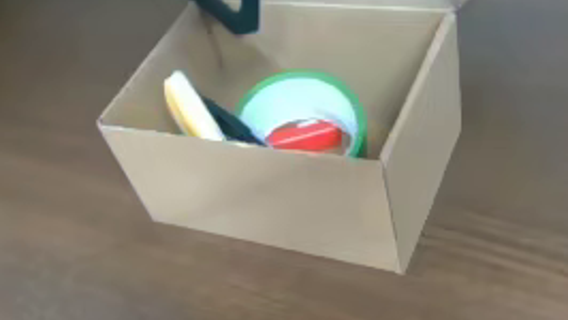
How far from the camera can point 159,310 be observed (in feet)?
1.473

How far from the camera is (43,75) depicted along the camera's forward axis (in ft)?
2.261

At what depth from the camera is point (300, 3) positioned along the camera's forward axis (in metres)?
0.483

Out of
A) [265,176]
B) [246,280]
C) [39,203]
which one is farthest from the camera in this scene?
[39,203]

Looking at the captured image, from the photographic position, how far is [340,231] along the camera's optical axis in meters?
0.420

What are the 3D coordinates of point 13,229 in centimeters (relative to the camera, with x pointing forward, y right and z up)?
(54.0, -21.1, -5.5)

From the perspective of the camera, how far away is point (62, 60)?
70.0 cm

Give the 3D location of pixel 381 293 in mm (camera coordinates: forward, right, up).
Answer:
(419, 59, -82)

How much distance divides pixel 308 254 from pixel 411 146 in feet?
0.347

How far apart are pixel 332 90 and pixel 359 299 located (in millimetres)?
140

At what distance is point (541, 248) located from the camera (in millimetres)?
415

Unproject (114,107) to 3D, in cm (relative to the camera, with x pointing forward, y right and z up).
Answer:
(44.6, -10.8, 3.3)

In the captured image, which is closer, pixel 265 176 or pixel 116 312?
pixel 265 176

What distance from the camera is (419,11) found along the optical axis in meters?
0.445

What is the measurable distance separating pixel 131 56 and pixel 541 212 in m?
0.414

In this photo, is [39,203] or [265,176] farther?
[39,203]

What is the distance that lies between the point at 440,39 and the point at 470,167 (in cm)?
10.0

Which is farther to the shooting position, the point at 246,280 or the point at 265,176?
the point at 246,280

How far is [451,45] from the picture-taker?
437mm

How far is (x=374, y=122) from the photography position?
0.525 m

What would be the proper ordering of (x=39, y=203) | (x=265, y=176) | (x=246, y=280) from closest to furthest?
(x=265, y=176)
(x=246, y=280)
(x=39, y=203)

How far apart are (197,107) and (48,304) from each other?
18.0cm

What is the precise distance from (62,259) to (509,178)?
1.051ft
